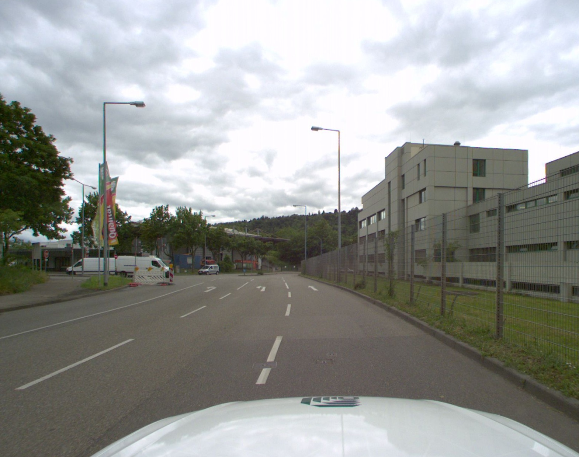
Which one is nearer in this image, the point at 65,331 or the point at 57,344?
the point at 57,344

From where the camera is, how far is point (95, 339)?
7950 mm

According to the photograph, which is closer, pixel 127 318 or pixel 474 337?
pixel 474 337

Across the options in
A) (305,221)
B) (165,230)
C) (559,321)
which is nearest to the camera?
(559,321)

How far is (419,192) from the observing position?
45.7m

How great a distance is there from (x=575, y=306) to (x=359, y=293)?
486 inches

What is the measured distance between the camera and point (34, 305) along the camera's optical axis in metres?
14.7

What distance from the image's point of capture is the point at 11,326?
33.4ft

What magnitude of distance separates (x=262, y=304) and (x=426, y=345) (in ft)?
27.7

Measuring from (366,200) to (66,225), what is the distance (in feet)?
171

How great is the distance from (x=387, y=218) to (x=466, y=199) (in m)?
15.6

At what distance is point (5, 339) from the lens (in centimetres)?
833

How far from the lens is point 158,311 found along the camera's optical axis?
12610mm

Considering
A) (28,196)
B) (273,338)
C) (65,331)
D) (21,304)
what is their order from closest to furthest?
(273,338) < (65,331) < (21,304) < (28,196)

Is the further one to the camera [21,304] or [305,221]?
[305,221]

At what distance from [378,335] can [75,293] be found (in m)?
17.7

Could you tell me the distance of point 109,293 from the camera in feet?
67.3

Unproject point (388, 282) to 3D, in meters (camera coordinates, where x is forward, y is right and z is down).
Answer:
(13.51, 3.94, 2.09)

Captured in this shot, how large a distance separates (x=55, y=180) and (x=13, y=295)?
25.0 ft

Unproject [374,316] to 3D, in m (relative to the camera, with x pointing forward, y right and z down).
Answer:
(9.86, 2.49, 2.49)

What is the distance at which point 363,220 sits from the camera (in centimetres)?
7657

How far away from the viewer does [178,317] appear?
10.7 metres

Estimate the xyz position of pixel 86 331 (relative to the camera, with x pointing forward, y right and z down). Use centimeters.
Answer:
(905, -485, 249)
